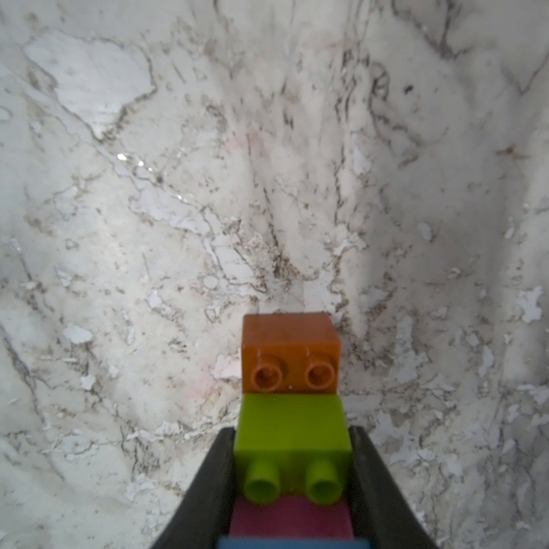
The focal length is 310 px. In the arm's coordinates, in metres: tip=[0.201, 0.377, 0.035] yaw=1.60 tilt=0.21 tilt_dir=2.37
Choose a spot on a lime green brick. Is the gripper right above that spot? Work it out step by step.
Lime green brick: pixel (292, 447)
Where the gripper would land: (286, 448)
Gap right in the image ~ -0.001 m
Gap up in the image ~ 0.013 m
Image right, in the arm's axes = (cos(yaw), sin(yaw)) = (cos(1.60), sin(1.60)) = (-0.029, 1.000)
Image up, in the arm's axes = (-sin(yaw), cos(yaw)) = (-1.000, -0.029)
Move = gap right * image right + gap up * image up = -0.001 * (-0.029, 1.000) + 0.013 * (-1.000, -0.029) = (-0.013, -0.001) m
Target = tip + move = (0.201, 0.377) + (-0.013, -0.001) = (0.188, 0.376) m
Length of the move = sqrt((-0.013)**2 + (-0.001)**2) = 0.013 m
Lined up (within 0.02 m)? 0.013 < 0.02, so yes
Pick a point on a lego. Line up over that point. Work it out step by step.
Lego: pixel (289, 341)
Where the gripper would land: (286, 448)
Gap right in the image ~ 0.003 m
Gap up in the image ~ 0.029 m
Image right, in the arm's axes = (cos(yaw), sin(yaw)) = (cos(1.60), sin(1.60)) = (-0.029, 1.000)
Image up, in the arm's axes = (-sin(yaw), cos(yaw)) = (-1.000, -0.029)
Move = gap right * image right + gap up * image up = 0.003 * (-0.029, 1.000) + 0.029 * (-1.000, -0.029) = (-0.029, 0.002) m
Target = tip + move = (0.201, 0.377) + (-0.029, 0.002) = (0.172, 0.379) m
Length of the move = sqrt((-0.029)**2 + 0.002**2) = 0.029 m
Lined up already (within 0.02 m)? 0.029 >= 0.02, so no
